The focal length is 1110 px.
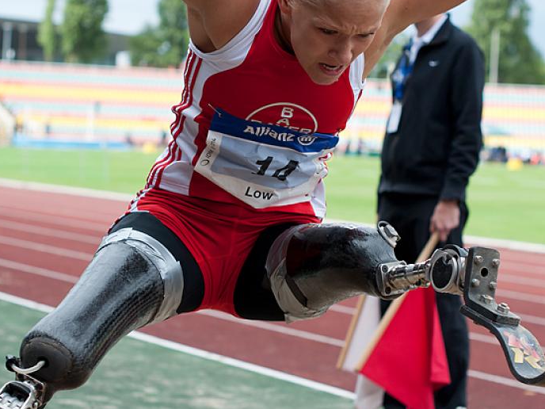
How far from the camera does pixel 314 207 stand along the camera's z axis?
3.29 m

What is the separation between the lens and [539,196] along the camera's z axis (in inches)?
894

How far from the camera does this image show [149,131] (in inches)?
1820

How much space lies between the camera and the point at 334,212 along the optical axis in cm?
1682

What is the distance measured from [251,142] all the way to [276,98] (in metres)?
0.17

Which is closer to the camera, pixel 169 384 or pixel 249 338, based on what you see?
pixel 169 384

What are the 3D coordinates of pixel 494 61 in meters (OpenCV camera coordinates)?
(12.62, -8.12, 62.30)

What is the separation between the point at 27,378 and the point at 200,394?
11.5ft

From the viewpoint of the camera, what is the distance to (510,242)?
1367 cm

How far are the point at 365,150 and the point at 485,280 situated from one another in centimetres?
3941

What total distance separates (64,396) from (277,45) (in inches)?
143

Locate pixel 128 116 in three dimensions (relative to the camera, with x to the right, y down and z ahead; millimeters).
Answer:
(-6187, -3810, 48033)

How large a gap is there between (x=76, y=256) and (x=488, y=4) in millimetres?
53572

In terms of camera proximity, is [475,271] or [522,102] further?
[522,102]

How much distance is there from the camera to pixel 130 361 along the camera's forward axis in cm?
678

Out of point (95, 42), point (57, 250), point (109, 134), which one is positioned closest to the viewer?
point (57, 250)

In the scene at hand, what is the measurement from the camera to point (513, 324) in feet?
8.93

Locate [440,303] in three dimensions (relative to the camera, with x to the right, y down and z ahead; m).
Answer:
(0.78, 0.46, 5.18)

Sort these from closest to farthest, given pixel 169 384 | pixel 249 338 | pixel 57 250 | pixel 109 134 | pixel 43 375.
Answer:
pixel 43 375
pixel 169 384
pixel 249 338
pixel 57 250
pixel 109 134

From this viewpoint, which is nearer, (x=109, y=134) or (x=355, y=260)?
(x=355, y=260)

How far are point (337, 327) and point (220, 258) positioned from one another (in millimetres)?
5075

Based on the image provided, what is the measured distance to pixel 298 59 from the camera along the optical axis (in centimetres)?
275

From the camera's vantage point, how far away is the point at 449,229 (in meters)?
5.01
